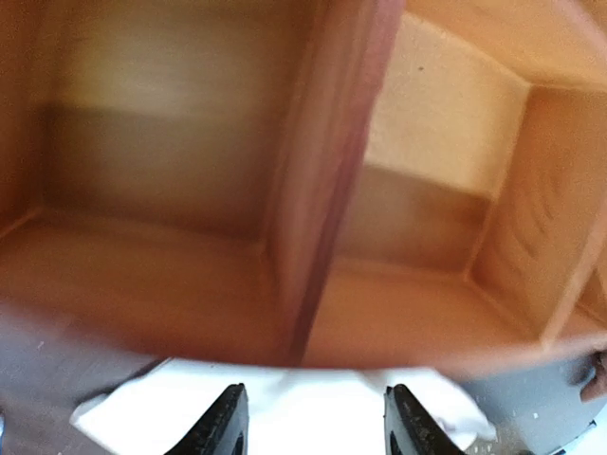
The range from the camera to point column 246, row 90 is eight centimetres.
Looking through the camera, point column 308, row 437 is about fourteen centimetres away.
Comparing how far point column 555, row 144 and point column 156, row 380 are from the camera, the nearer is point column 555, row 144.
